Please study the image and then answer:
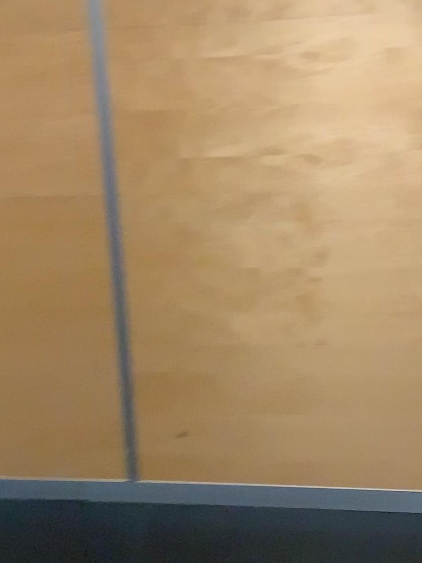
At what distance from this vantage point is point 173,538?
261 centimetres

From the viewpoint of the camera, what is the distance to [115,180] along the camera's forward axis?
8.28ft

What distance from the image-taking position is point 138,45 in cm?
241

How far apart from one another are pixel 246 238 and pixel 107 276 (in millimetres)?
465

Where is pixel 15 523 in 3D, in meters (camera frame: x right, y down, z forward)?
(-0.65, 0.80, 2.71)

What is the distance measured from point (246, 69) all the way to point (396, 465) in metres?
1.35

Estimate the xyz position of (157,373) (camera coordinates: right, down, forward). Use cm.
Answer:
(-18, 30, 269)

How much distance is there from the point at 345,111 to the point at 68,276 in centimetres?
101

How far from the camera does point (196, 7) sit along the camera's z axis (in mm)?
2356

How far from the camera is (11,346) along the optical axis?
108 inches

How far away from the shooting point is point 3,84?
8.17 feet

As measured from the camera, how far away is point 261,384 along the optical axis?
2653mm

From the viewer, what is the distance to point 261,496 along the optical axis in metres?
2.76

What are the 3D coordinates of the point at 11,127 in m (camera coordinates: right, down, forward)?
(-0.62, -0.48, 2.52)

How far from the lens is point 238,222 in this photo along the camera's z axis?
8.26 feet
